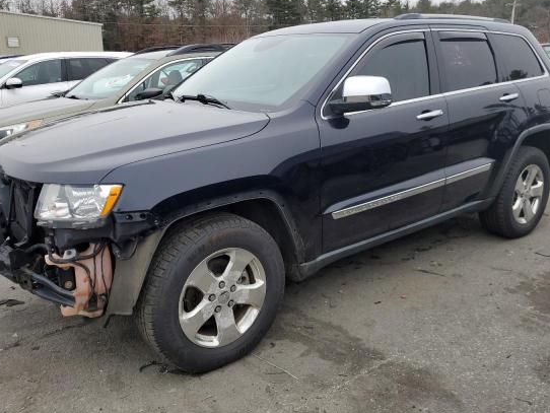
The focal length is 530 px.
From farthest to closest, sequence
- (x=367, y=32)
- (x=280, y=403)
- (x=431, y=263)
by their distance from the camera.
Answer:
(x=431, y=263) > (x=367, y=32) > (x=280, y=403)

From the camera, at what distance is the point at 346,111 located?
3151 mm

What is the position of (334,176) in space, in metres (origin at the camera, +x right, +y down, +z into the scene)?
(0.35, -0.18, 3.17)

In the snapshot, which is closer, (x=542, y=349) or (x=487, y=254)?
(x=542, y=349)

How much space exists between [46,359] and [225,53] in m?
2.63

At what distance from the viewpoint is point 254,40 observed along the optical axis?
426 cm

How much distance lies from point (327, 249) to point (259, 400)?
3.38 feet

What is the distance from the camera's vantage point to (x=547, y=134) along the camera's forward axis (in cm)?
476

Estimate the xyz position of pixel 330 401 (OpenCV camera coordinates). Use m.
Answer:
(0.27, 0.95, 2.63)

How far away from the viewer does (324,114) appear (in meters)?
3.15

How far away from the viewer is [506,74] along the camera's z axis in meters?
4.37

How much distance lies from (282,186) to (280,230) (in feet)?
1.02

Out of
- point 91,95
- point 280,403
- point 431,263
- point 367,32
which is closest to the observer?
point 280,403

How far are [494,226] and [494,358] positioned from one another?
194 cm

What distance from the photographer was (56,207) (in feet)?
8.11

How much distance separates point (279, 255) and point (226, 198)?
1.60 ft

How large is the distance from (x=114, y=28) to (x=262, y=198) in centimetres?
5722

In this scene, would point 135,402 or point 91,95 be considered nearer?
point 135,402

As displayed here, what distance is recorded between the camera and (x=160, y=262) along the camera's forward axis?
8.57 ft

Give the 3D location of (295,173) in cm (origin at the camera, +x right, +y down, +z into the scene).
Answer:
(12, -19, 298)

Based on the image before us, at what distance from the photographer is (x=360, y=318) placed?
345 centimetres

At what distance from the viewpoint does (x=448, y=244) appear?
4720 mm

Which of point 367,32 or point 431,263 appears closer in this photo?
point 367,32
